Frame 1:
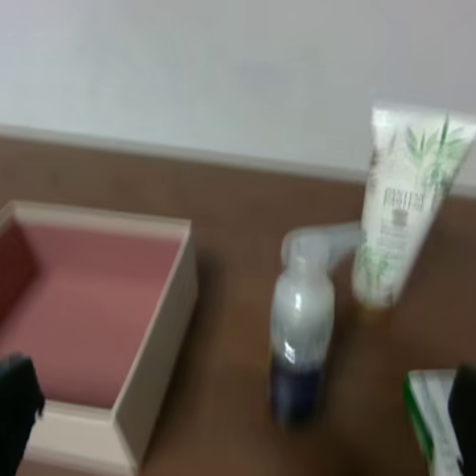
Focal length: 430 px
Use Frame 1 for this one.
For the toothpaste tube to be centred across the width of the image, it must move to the left.
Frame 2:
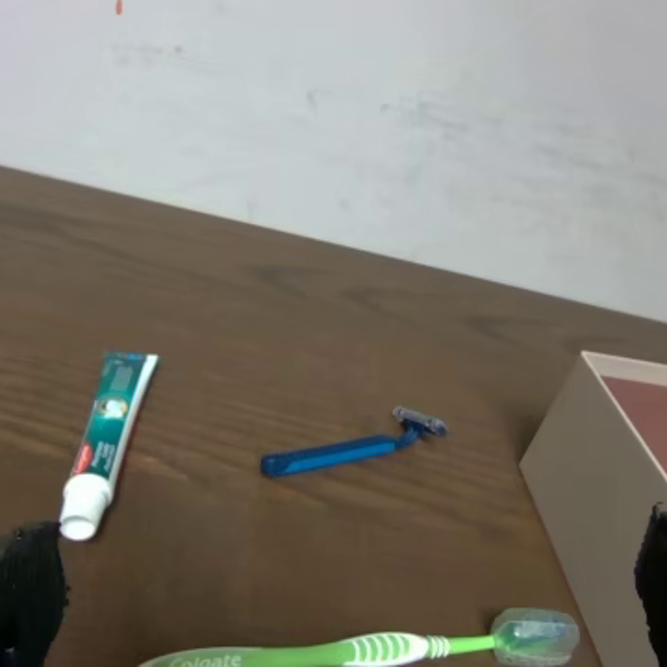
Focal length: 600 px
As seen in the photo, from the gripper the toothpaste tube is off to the left.
